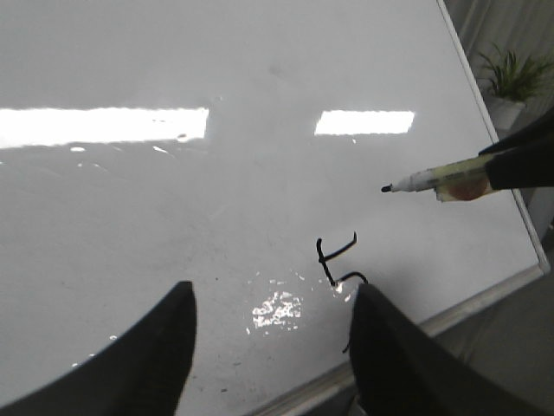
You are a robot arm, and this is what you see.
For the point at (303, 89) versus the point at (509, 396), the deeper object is the point at (303, 89).
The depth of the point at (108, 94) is 32cm.
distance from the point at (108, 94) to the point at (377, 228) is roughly 27cm
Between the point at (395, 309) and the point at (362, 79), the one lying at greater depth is the point at (362, 79).
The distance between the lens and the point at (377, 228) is 42cm.
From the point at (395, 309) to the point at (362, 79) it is 44cm.
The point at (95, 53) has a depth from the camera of 32cm.
